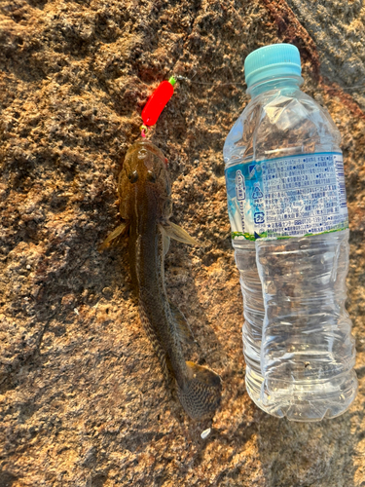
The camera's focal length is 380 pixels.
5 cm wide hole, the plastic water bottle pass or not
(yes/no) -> No
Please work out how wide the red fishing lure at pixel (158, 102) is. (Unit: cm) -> 0.9 cm, roughly.
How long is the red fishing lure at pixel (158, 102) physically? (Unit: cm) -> I'd put the red fishing lure at pixel (158, 102) at 2.9 cm.
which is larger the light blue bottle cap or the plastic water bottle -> The plastic water bottle is physically larger.
